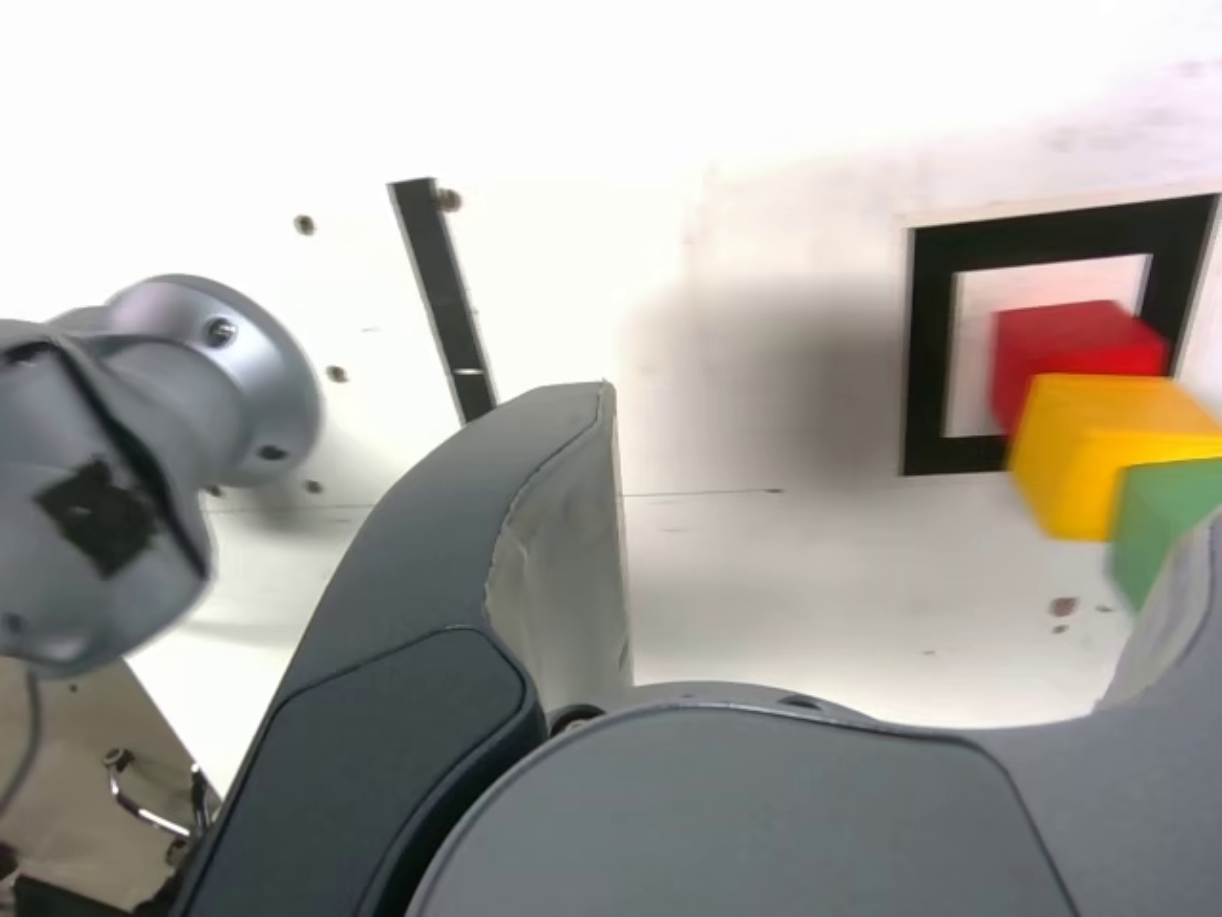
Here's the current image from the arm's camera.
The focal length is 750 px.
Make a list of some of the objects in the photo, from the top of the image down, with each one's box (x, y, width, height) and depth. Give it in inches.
- red cube: [991, 300, 178, 137]; 9.7 in
- yellow cube: [1008, 374, 214, 167]; 8.5 in
- green cube: [1109, 458, 113, 153]; 7.9 in

